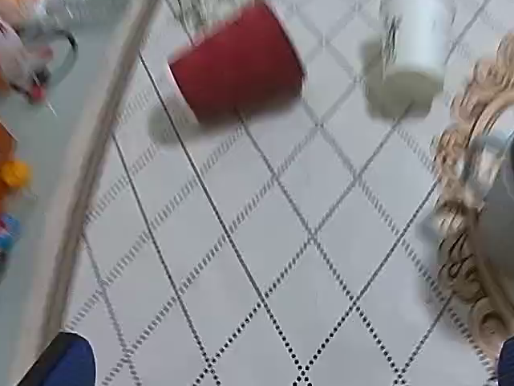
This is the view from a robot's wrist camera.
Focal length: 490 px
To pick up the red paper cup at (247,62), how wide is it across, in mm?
I'd say 101 mm.
